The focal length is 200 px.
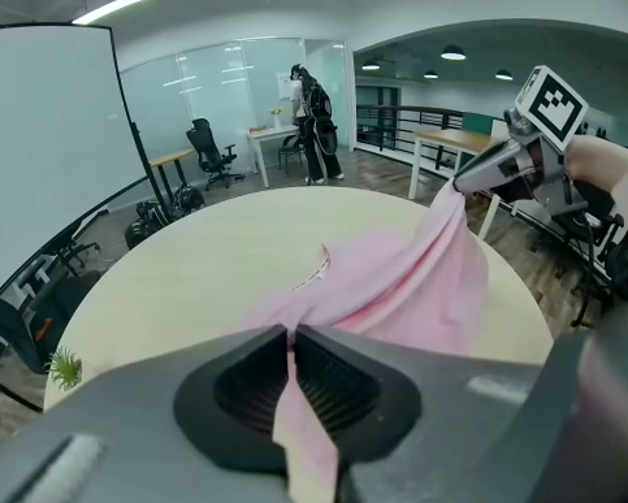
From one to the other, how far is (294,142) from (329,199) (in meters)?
3.018

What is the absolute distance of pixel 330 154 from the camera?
2412 millimetres

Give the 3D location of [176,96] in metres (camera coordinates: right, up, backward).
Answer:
(-2.137, 2.448, -2.076)

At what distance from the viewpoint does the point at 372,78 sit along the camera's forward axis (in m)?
3.717

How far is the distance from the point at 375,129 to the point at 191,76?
147.24 inches

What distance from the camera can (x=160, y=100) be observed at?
199.0 centimetres

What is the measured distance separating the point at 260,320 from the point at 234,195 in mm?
2598

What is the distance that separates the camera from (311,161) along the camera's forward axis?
251.0cm

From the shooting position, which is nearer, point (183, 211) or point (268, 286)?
point (268, 286)

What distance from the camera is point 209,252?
0.427m

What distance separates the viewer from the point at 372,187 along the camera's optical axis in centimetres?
237.6

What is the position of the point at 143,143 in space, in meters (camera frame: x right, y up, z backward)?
(-2.793, 1.757, -2.223)

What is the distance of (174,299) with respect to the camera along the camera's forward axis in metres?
0.320

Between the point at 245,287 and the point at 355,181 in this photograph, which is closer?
the point at 245,287

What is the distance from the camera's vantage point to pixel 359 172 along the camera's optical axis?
2857 millimetres

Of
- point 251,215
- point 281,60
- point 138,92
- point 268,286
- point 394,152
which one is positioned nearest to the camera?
point 268,286

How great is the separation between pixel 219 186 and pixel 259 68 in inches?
85.68

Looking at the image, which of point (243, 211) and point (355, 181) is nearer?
point (243, 211)

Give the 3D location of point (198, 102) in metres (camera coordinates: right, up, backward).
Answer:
(-1.820, 2.411, -2.285)

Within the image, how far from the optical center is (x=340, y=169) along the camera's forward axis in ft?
8.683

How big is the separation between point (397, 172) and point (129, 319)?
3313mm

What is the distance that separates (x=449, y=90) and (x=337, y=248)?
5374 mm

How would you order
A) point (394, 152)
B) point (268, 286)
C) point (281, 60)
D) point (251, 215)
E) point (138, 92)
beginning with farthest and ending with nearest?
point (394, 152)
point (281, 60)
point (138, 92)
point (251, 215)
point (268, 286)
